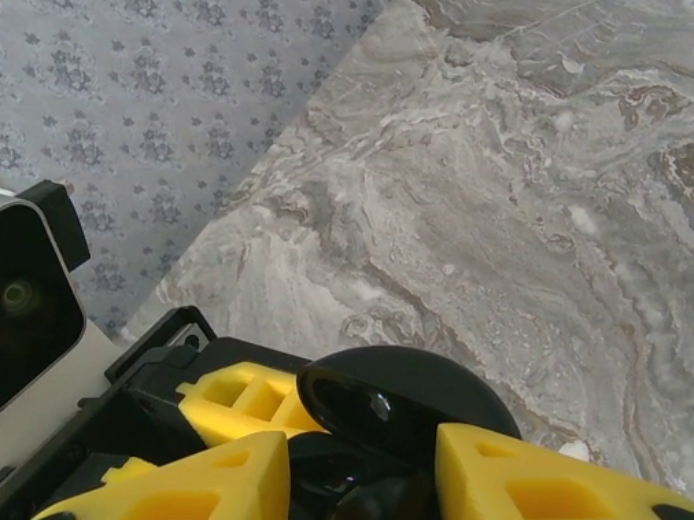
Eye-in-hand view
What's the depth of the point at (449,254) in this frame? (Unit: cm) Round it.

About 47 cm.

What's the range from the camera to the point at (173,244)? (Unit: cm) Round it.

The point at (173,244) sits about 73 cm away.

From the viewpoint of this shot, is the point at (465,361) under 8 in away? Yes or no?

No.

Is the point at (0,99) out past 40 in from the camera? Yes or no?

No.

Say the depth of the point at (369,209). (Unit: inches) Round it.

The camera is 22 in from the point at (369,209).

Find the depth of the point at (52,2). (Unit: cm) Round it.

Looks like 55 cm.

